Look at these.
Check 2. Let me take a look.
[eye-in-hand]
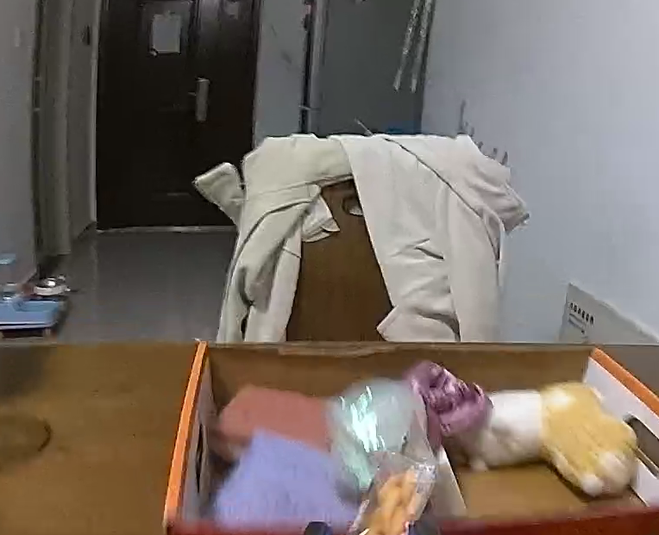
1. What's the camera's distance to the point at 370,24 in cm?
292.0 centimeters or so.
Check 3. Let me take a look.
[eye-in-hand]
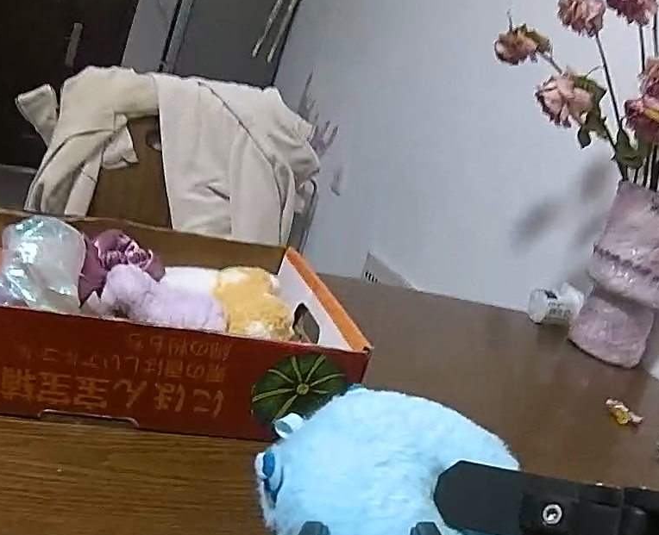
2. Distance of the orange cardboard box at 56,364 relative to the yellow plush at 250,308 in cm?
17.1 centimeters or so.
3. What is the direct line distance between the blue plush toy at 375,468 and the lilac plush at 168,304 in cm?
31.5 centimeters or so.
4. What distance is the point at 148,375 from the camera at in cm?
It's roughly 35.1 centimeters from the lens.
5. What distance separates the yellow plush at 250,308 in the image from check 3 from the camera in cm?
47.5 centimeters or so.
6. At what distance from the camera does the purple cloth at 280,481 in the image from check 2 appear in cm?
It's 35.7 centimeters away.
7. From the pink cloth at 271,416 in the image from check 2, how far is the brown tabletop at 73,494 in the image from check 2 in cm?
The distance is about 15.1 centimeters.
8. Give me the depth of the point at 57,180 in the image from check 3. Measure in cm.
110.8 centimeters or so.
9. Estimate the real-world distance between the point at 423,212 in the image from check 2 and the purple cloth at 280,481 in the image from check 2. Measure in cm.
My estimate is 87.2 centimeters.
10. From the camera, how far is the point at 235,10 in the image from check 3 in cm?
It's 293.3 centimeters away.
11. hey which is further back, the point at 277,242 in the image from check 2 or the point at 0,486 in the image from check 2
The point at 277,242 in the image from check 2 is more distant.
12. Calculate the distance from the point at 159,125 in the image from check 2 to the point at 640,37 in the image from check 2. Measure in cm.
It comes to 382.2 centimeters.
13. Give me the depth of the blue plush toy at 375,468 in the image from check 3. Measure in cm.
It's 16.1 centimeters away.
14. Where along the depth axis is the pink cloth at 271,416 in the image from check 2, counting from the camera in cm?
Maybe 44.5 centimeters.
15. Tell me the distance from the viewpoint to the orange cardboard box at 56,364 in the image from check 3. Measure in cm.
Around 33.3 centimeters.
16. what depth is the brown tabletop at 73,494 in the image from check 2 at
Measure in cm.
It's 39.2 centimeters away.
